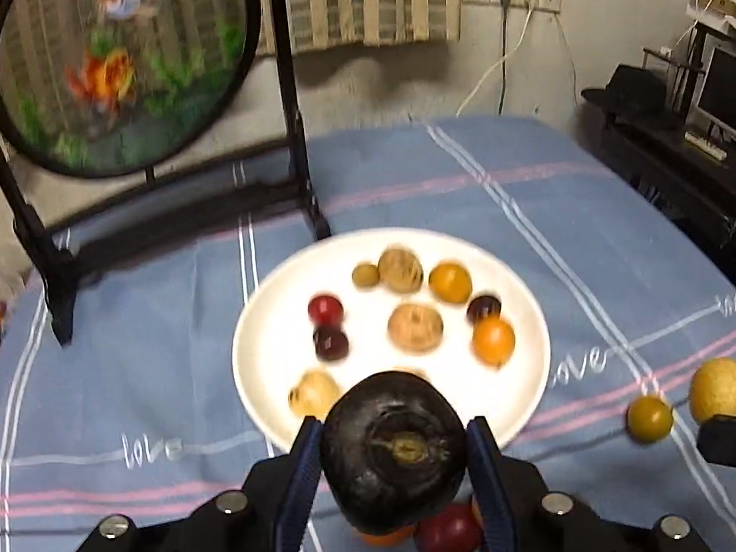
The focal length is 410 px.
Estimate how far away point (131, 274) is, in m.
0.427
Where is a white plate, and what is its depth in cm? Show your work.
Pixel: (272, 350)
Edge pixels: (233, 341), (549, 335)
Span in the image = √((549 - 233)² + (341 - 335)²) = 316 px
Real span ≈ 25.9 cm
Distance = focal length · real span / span in the image = 410 · 25.9 / 316 = 33.6 cm
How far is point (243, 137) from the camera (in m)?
0.993
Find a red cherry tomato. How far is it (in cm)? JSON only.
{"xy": [324, 308], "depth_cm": 34.5}
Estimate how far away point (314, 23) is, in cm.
74.0
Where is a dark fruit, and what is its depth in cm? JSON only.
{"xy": [446, 537], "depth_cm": 21.8}
